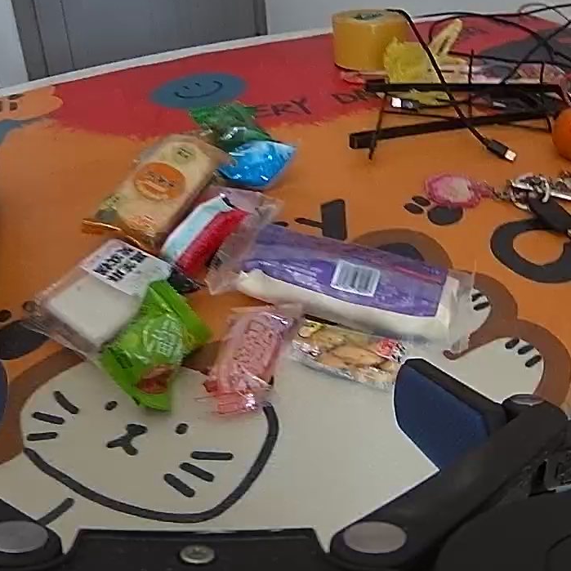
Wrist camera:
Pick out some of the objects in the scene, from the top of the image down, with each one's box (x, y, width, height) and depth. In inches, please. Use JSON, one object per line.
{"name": "yellow tape roll", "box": [332, 10, 81, 62], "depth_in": 23.0}
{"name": "green snack packet", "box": [189, 103, 83, 48], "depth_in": 18.2}
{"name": "orange bread package", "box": [83, 135, 146, 118], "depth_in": 14.6}
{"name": "purple plastic package", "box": [209, 225, 263, 119], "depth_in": 11.5}
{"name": "green snack packet", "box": [100, 281, 111, 130], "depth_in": 10.8}
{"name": "pink snack packet", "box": [204, 306, 98, 108], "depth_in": 10.5}

